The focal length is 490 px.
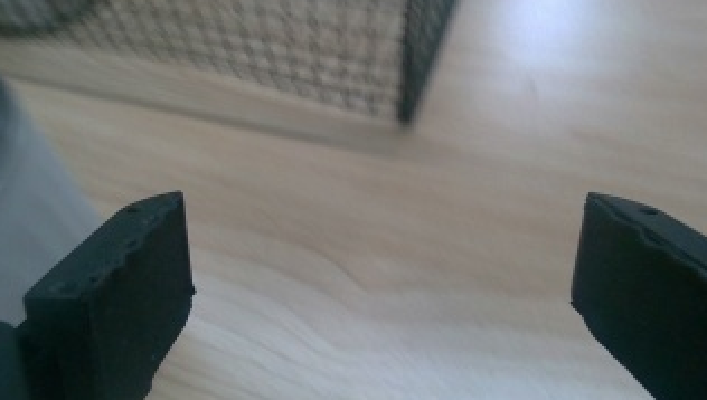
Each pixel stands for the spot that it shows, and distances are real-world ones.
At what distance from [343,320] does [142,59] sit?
7.96 inches

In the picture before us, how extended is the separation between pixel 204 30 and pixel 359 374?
22.8 cm

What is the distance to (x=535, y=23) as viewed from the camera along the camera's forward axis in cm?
29.1

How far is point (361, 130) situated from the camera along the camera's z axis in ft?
0.79

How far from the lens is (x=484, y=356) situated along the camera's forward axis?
17.5cm

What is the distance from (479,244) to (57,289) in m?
0.17

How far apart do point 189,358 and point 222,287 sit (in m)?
0.03

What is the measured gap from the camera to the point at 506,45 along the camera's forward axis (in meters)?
0.28

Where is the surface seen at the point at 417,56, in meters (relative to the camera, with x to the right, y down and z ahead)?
(0.028, -0.063, 0.214)

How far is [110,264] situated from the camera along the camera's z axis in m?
0.07

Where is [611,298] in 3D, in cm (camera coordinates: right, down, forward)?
(4.4, 1.7, 8.4)

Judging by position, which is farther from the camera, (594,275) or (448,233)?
(448,233)

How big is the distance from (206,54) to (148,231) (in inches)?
9.09

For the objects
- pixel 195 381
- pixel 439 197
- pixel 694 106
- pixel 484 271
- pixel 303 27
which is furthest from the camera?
pixel 303 27

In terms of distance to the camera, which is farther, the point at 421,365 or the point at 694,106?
the point at 694,106

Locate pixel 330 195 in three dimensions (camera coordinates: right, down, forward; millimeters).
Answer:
(-10, -2, 217)

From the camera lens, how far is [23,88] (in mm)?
269

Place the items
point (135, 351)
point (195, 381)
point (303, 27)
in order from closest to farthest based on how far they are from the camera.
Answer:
point (135, 351), point (195, 381), point (303, 27)

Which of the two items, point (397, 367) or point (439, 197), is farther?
point (439, 197)

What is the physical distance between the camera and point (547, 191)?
21.5cm

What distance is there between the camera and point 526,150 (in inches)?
9.02

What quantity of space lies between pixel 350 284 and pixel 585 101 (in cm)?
15.6

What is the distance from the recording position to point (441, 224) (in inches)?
8.13
